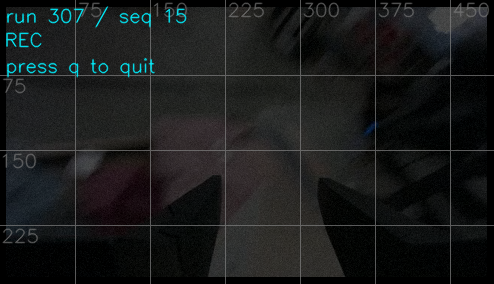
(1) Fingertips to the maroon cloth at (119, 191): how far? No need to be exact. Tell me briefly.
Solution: Straight-line range from the fingertips to the maroon cloth at (119, 191): 317 mm.
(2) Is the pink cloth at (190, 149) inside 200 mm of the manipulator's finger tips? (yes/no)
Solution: no
